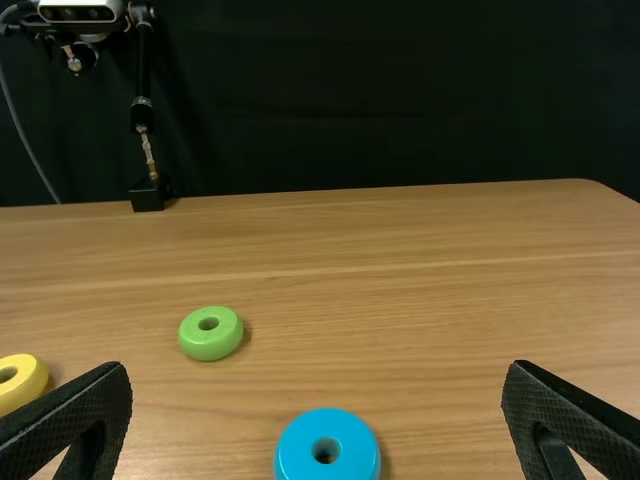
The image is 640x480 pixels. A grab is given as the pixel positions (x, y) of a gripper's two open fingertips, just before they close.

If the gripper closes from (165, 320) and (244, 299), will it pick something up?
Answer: No

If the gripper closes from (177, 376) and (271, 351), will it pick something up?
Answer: No

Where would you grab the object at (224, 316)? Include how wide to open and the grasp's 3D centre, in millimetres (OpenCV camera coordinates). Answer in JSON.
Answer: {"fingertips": [[167, 351], [255, 327]], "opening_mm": 74, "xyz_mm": [-86, 83, 331]}

